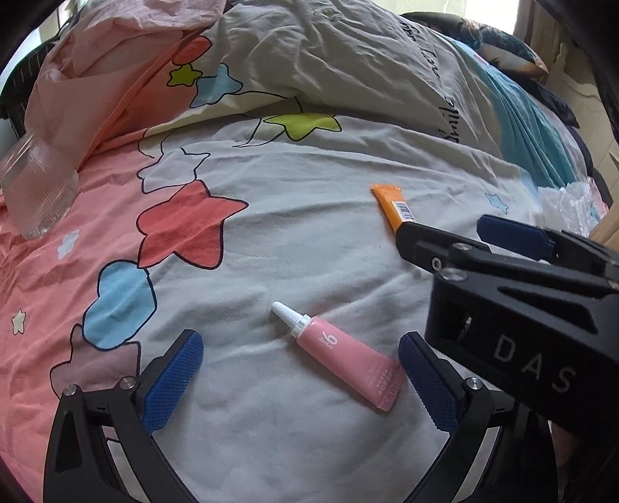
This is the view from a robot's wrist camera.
I want to know how far the white nozzle at (291, 317) is from the camera.
~10.8 centimetres
What's the straight distance from the white nozzle at (291, 317) over to pixel (430, 363)?
~6.5 centimetres
Estimate the camera's range to pixel (205, 346).
~10.4 centimetres
Of pixel (342, 359) and pixel (171, 125), is the latter farther from the camera?
yep
Which sits in front relative to the camera, pixel (450, 218) or pixel (216, 141)?
pixel (450, 218)
How far off is pixel (180, 440) from whoever took this picture?
~8.0 centimetres
For this image, determine the depth of pixel (430, 363).
~7.7 centimetres
